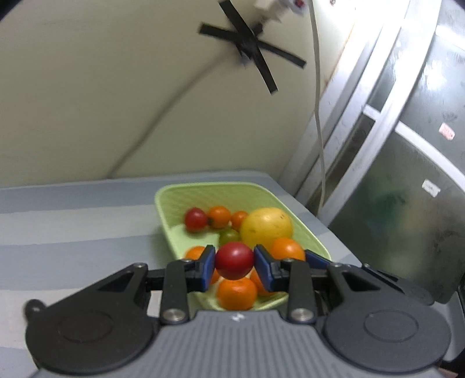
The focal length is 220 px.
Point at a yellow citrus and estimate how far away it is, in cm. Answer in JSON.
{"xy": [266, 227], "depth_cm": 24.0}
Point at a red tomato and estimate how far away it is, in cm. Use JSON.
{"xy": [234, 260], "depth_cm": 12.5}
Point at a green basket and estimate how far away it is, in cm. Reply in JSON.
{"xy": [203, 193], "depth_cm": 28.4}
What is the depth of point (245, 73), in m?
0.327
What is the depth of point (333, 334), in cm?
4.8
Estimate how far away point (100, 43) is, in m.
0.178
